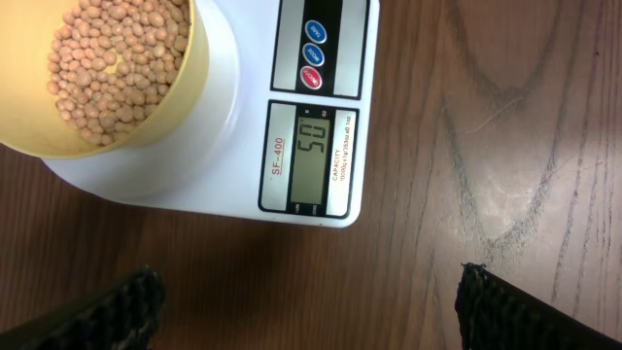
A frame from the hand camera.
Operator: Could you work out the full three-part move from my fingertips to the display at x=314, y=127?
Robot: For the jaws to reach the display, they need to travel 0.1 inches to the right, 0.5 inches up and 4.7 inches forward.
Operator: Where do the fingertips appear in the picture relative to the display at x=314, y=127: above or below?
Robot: The fingertips appear below the display at x=314, y=127 in the picture.
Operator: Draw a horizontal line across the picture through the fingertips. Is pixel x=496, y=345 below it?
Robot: Yes.
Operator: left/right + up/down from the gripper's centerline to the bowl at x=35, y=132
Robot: You point straight at the bowl after moving 5.4 inches to the left and 0.9 inches up.
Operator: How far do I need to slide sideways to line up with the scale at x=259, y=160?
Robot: Seen from the wrist camera, the scale is offset from the fingertips by 1.3 inches to the left.
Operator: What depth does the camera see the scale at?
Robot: The scale lies at roughly 7.7 inches from the camera.
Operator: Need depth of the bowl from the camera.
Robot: The distance between the lens and the bowl is 6.1 inches.
